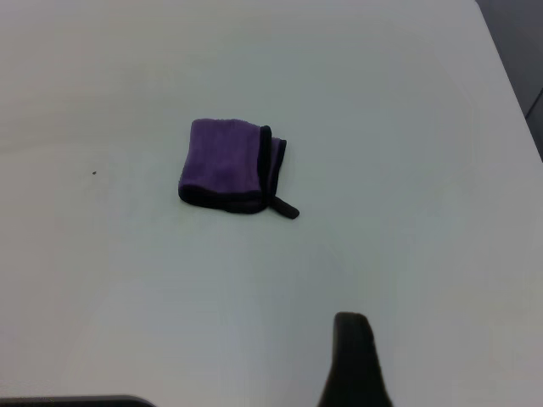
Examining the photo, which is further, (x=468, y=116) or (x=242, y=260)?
(x=468, y=116)

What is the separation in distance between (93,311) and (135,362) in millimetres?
69

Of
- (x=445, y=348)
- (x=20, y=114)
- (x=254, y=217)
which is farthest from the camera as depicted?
(x=20, y=114)

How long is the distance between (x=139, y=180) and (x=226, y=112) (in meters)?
0.14

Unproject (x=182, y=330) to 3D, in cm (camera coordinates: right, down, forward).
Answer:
(-8.1, 11.8, 49.7)

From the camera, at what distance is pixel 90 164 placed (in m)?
0.60

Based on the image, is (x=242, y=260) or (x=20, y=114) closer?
(x=242, y=260)

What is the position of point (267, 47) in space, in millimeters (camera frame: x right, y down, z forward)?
(1, -221, 714)

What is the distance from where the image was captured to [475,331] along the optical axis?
498 millimetres

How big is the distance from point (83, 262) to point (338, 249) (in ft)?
0.87

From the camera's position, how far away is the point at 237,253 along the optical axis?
541mm

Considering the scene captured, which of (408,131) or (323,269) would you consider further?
(408,131)

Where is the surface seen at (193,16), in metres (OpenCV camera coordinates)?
(-0.107, -0.277, 0.750)

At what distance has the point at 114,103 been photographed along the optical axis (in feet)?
2.15

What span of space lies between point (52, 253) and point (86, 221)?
0.155 ft

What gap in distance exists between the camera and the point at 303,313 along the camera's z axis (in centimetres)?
50.6

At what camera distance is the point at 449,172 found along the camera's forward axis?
60.0 centimetres

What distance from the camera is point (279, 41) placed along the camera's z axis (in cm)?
72.2

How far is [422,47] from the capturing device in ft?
2.35

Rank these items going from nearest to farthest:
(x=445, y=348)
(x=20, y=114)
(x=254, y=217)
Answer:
(x=445, y=348), (x=254, y=217), (x=20, y=114)

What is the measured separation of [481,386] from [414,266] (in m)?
0.13

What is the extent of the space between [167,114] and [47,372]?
1.074 ft

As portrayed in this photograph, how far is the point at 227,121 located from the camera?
60.2 centimetres
